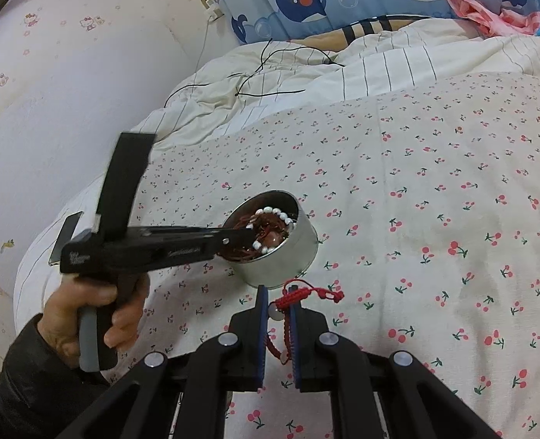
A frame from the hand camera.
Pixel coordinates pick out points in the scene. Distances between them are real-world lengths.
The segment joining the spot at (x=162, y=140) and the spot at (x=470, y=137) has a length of 805mm.
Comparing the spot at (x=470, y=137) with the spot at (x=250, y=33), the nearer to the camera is the spot at (x=470, y=137).
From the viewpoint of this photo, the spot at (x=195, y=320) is 239mm away.
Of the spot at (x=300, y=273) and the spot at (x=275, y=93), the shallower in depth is the spot at (x=300, y=273).
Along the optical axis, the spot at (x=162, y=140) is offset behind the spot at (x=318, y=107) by 233mm.
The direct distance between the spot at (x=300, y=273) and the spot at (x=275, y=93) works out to 557mm.
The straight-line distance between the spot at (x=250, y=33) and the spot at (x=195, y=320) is 1096mm.
